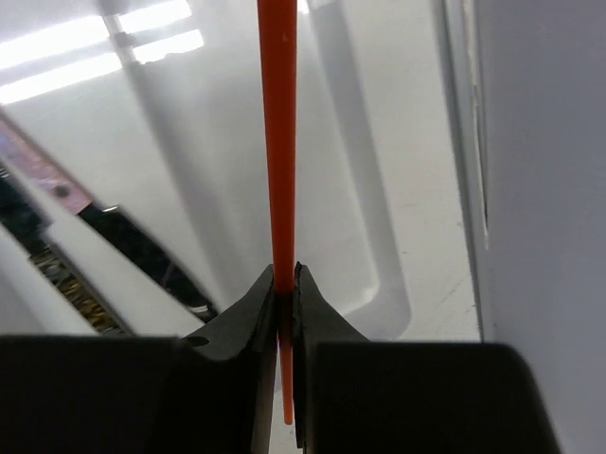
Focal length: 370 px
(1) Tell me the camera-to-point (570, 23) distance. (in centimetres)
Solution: Its depth is about 20.0 centimeters.
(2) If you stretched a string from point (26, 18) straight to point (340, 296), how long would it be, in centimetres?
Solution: I'd say 22.2 centimeters.
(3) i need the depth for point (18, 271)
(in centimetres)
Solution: Its depth is about 18.9 centimeters.
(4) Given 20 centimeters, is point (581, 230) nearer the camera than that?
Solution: no
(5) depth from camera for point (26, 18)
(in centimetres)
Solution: Around 15.5 centimeters.
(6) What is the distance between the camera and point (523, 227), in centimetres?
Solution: Around 29.7 centimeters.
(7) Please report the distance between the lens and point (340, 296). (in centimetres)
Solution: 26.0 centimeters from the camera.
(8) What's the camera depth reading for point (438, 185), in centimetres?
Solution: Roughly 25.4 centimeters.
